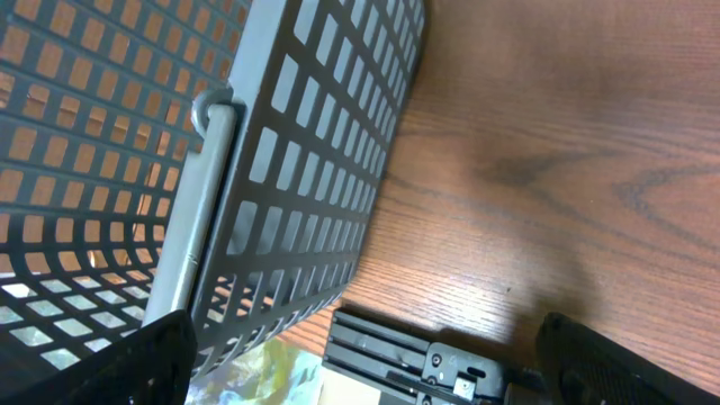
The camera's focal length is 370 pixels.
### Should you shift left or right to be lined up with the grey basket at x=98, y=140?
left

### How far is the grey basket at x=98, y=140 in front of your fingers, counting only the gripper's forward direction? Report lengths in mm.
around 209 mm

